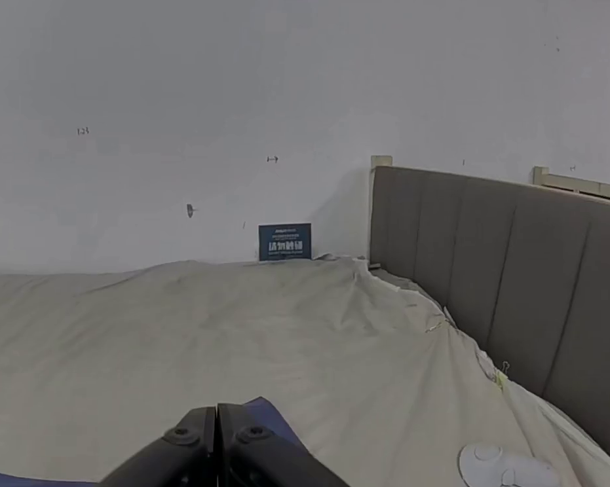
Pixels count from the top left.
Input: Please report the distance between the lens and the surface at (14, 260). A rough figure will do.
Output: Roughly 101 centimetres from the viewpoint.
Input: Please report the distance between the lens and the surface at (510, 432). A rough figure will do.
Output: Roughly 42 centimetres from the viewpoint.
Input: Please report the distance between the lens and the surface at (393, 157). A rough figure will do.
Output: Roughly 128 centimetres from the viewpoint.
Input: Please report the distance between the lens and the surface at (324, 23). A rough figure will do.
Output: Roughly 111 centimetres from the viewpoint.
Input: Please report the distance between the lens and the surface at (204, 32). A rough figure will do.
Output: Roughly 103 centimetres from the viewpoint.
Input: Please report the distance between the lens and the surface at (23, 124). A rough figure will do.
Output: Roughly 93 centimetres from the viewpoint.
